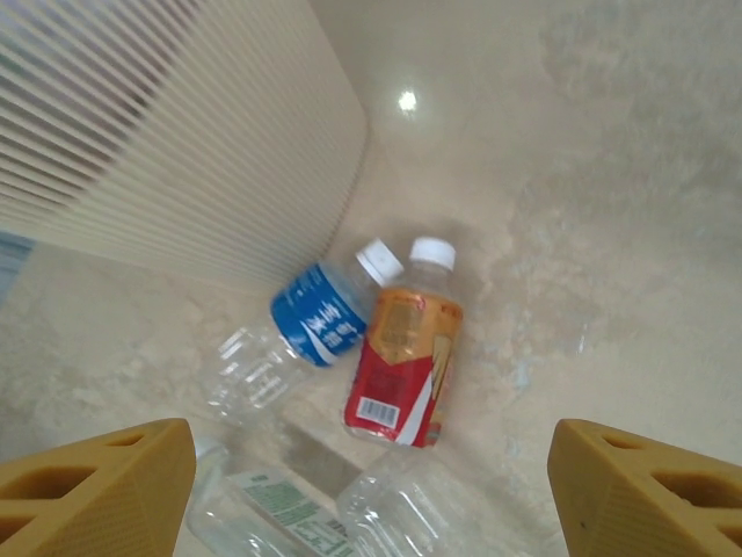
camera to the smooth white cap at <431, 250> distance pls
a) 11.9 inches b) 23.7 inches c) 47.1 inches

a) 11.9 inches

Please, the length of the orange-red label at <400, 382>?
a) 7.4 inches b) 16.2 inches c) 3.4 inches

c) 3.4 inches

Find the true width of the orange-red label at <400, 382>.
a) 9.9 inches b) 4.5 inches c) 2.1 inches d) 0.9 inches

c) 2.1 inches

